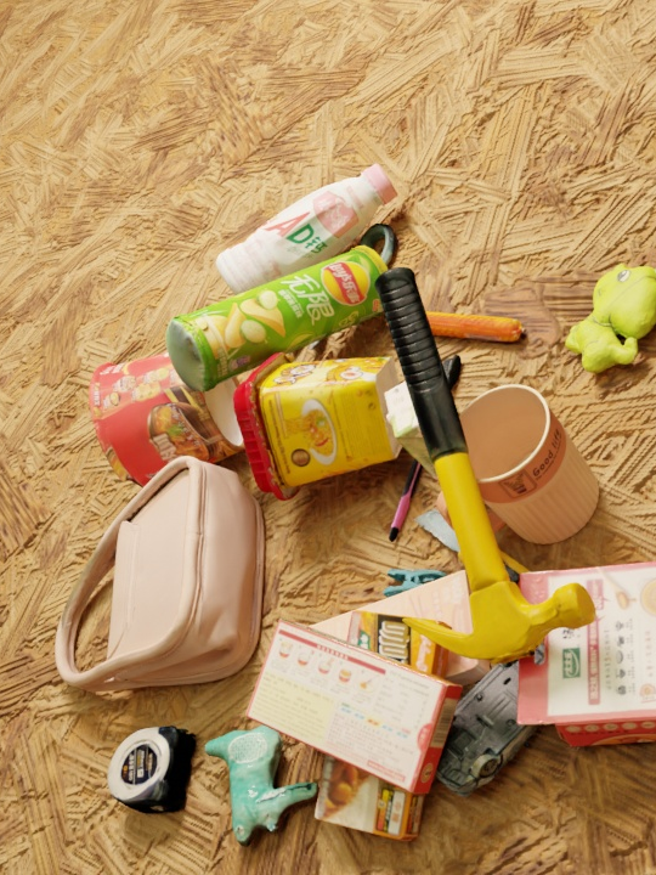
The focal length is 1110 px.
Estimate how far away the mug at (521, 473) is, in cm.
84.6
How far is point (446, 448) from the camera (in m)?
0.772
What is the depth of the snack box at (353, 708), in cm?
79.4
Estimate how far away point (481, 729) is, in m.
0.768
